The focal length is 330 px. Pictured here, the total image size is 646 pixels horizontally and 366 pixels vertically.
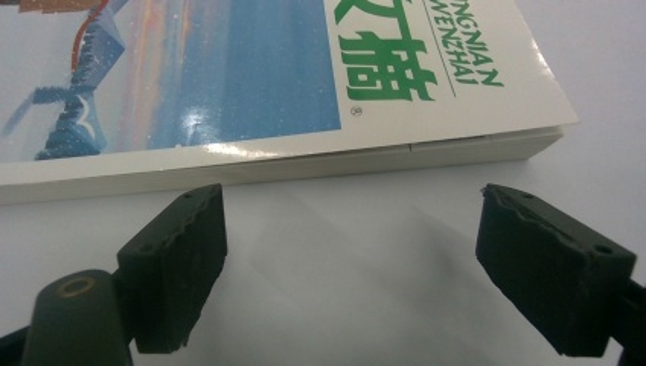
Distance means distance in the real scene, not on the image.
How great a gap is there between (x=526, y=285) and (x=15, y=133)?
0.508 feet

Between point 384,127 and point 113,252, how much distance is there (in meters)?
0.101

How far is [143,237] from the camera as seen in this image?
64mm

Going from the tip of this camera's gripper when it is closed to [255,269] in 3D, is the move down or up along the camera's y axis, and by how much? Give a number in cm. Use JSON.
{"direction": "down", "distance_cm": 2.3}

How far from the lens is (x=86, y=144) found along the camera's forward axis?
0.107m

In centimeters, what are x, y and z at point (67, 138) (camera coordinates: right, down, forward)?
(-8.3, -1.4, 10.7)

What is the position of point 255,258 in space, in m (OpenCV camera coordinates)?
(-0.023, 0.026, 0.113)

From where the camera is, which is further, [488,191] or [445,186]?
[445,186]

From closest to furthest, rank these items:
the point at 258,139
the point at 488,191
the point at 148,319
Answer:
the point at 148,319
the point at 488,191
the point at 258,139

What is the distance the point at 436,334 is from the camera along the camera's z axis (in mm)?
105

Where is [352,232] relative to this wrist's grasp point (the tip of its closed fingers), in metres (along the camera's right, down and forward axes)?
(0.002, 0.011, 0.004)

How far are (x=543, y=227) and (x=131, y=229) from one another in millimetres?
122

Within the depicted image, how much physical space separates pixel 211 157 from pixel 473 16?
10.9 cm

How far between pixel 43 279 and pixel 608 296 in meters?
0.153

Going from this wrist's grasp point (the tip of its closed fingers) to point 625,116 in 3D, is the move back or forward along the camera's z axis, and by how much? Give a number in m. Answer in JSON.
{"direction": "forward", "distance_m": 0.021}

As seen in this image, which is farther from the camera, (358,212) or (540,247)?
(358,212)

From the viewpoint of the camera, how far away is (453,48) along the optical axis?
118 millimetres

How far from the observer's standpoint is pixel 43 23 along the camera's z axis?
0.124 metres

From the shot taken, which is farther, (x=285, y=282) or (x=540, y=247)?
(x=285, y=282)

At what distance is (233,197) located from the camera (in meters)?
0.120

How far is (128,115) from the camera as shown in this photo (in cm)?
11.0

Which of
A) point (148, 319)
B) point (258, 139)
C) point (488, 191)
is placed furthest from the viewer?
point (258, 139)

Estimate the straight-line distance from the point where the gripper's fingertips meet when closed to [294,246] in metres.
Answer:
0.024

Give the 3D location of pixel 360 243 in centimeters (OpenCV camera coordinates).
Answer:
(1.3, 2.1, 11.5)

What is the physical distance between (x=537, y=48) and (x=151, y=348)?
144 mm

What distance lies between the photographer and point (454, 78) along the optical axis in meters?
0.112

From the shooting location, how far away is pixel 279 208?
0.119 metres
